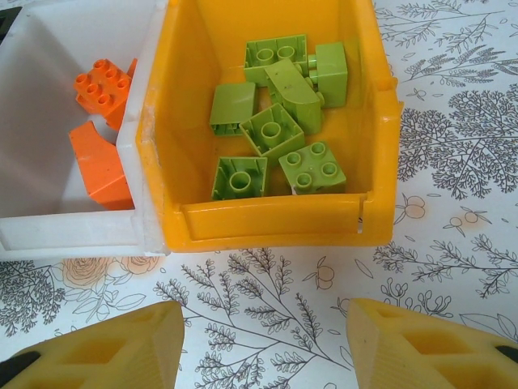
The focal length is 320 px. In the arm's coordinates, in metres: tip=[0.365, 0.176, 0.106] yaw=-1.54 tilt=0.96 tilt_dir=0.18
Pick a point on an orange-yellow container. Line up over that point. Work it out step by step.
Orange-yellow container: pixel (205, 32)
Going straight down, the gripper lands at: (298, 339)
Offset right in the image ≈ -0.050 m
Offset up in the image ≈ 0.206 m
Image right, in the arm's axes = (cos(yaw), sin(yaw)) = (cos(-1.54), sin(-1.54)) = (0.031, -1.000)
Image up, in the arm's axes = (-sin(yaw), cos(yaw)) = (1.000, 0.031)
Move = offset right · image right + offset up · image up = -0.050 · (0.031, -1.000) + 0.206 · (1.000, 0.031) = (0.204, 0.056) m
Target = tip + move = (0.365, 0.176) + (0.204, 0.056) = (0.569, 0.232) m
Distance to move = √(0.204² + 0.056²) = 0.212 m
Already lined up (within 0.02 m)? 0.212 ≥ 0.02, so no
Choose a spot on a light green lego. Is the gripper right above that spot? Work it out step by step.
Light green lego: pixel (272, 133)
Going straight down, the gripper lands at: (298, 339)
Offset right in the image ≈ -0.007 m
Offset up in the image ≈ 0.124 m
Image right, in the arm's axes = (cos(yaw), sin(yaw)) = (cos(-1.54), sin(-1.54)) = (0.031, -1.000)
Image up, in the arm's axes = (-sin(yaw), cos(yaw)) = (1.000, 0.031)
Move = offset right · image right + offset up · image up = -0.007 · (0.031, -1.000) + 0.124 · (1.000, 0.031) = (0.124, 0.011) m
Target = tip + move = (0.365, 0.176) + (0.124, 0.011) = (0.489, 0.187) m
Distance to move = √(0.124² + 0.011²) = 0.124 m
Lined up (within 0.02 m)? 0.124 ≥ 0.02, so no
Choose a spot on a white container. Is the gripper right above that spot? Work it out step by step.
White container: pixel (57, 38)
Going straight down, the gripper lands at: (298, 339)
Offset right in the image ≈ -0.167 m
Offset up in the image ≈ 0.211 m
Image right, in the arm's axes = (cos(yaw), sin(yaw)) = (cos(-1.54), sin(-1.54)) = (0.031, -1.000)
Image up, in the arm's axes = (-sin(yaw), cos(yaw)) = (1.000, 0.031)
Move = offset right · image right + offset up · image up = -0.167 · (0.031, -1.000) + 0.211 · (1.000, 0.031) = (0.206, 0.174) m
Target = tip + move = (0.365, 0.176) + (0.206, 0.174) = (0.571, 0.350) m
Distance to move = √(0.206² + 0.174²) = 0.270 m
Lined up (within 0.02 m)? 0.270 ≥ 0.02, so no
